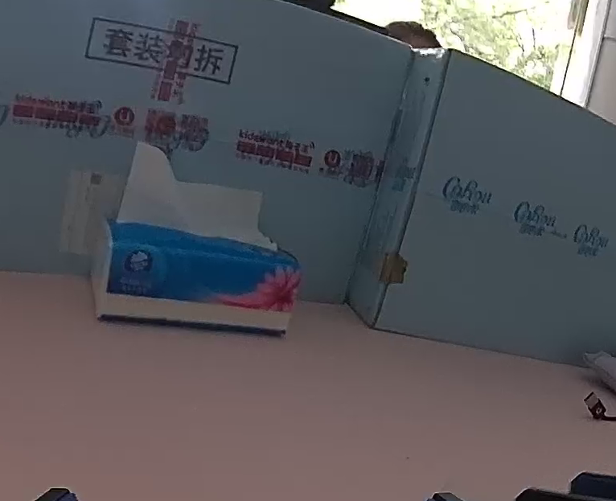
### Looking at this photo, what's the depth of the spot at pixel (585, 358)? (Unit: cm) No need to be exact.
Looks like 64 centimetres.

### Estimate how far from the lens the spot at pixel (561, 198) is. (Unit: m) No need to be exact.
Around 0.62 metres.

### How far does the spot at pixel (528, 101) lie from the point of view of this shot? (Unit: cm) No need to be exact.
Around 57 centimetres.

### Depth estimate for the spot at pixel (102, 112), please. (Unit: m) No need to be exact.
The depth is 0.50 metres.

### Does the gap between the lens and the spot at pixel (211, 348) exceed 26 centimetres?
yes

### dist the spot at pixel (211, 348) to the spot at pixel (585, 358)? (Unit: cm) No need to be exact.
44 centimetres or so.

